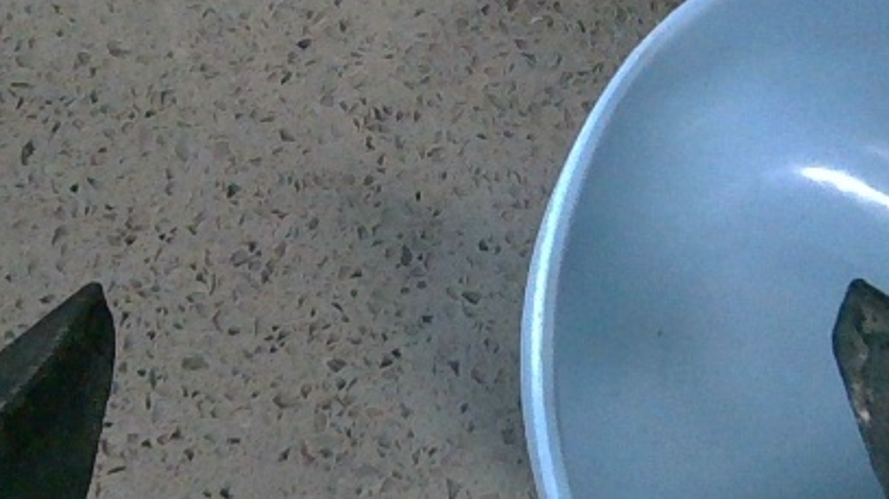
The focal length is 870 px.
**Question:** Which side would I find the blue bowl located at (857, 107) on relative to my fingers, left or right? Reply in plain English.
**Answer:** With respect to the fingers, the blue bowl located at (857, 107) is located on the right.

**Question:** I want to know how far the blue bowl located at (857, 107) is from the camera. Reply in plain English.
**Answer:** The depth of the blue bowl located at (857, 107) is 169 mm.

